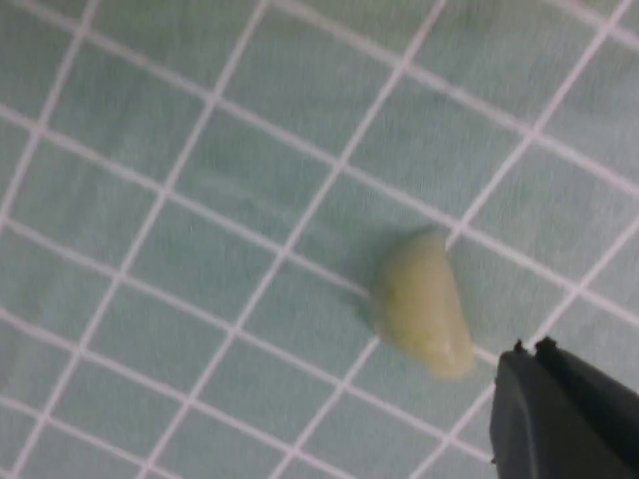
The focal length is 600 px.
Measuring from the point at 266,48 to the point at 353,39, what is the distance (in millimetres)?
28

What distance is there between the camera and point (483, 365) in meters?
0.23

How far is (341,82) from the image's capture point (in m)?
0.20

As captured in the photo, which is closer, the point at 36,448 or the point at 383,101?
the point at 383,101

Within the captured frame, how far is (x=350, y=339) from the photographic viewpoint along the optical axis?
228 millimetres

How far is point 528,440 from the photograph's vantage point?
0.08 m

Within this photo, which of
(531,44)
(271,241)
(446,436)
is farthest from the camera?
(446,436)

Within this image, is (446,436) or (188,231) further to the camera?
(446,436)

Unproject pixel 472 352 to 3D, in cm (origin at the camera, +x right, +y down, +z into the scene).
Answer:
(5.7, 4.2, 22.7)

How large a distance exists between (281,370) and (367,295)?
0.153ft

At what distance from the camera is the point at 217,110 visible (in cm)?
20.1

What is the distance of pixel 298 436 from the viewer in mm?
244

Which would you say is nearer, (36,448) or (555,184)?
(555,184)

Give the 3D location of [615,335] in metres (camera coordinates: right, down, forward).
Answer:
(0.107, 0.035, 0.223)

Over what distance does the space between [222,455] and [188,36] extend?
16.5 centimetres

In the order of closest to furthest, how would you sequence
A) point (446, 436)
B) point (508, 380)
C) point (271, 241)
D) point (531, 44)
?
point (508, 380)
point (531, 44)
point (271, 241)
point (446, 436)

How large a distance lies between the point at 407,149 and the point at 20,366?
174mm

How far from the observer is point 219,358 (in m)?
0.23

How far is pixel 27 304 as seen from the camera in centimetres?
22.9

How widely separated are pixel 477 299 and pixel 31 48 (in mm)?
175

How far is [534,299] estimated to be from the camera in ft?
0.72

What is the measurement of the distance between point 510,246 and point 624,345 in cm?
5.8

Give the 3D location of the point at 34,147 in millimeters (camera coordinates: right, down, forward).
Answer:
(-99, -32, 208)
